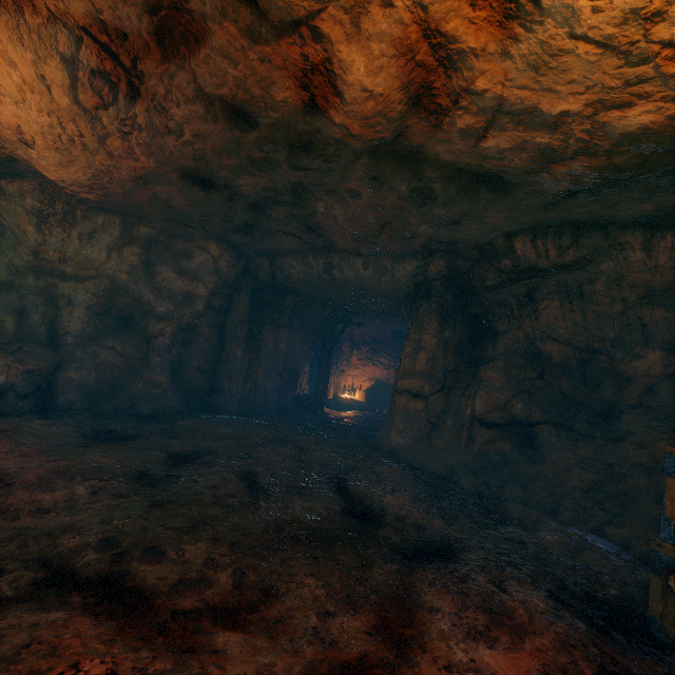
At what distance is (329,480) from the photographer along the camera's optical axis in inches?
233

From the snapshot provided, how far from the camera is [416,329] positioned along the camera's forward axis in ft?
28.4

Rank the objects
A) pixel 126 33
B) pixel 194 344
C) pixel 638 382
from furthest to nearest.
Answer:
pixel 194 344 > pixel 638 382 > pixel 126 33

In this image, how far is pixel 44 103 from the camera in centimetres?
450

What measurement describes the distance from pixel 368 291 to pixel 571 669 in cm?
897

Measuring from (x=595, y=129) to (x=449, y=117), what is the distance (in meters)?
1.44

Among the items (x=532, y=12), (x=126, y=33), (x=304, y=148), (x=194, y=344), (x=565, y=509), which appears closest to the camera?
(x=532, y=12)

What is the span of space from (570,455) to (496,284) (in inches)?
145

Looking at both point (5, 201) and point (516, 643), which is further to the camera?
point (5, 201)

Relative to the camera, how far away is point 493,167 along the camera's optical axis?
450cm

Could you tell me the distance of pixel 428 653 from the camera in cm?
245

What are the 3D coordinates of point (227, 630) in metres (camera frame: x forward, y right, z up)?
(2.38, -0.78, -2.07)

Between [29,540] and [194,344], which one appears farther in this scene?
[194,344]

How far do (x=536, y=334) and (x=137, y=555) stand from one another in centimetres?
806

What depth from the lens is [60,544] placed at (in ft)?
9.53

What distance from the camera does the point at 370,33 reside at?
9.61ft

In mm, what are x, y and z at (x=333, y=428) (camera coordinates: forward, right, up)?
(11117, -122, -3005)

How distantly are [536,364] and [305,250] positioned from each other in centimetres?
668

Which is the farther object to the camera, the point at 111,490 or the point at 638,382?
the point at 638,382

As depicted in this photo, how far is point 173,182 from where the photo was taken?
590cm

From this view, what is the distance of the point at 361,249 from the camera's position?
8.94 m

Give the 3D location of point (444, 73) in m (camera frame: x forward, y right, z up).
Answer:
(3.37, 1.07, 2.64)

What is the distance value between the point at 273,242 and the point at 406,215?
420cm
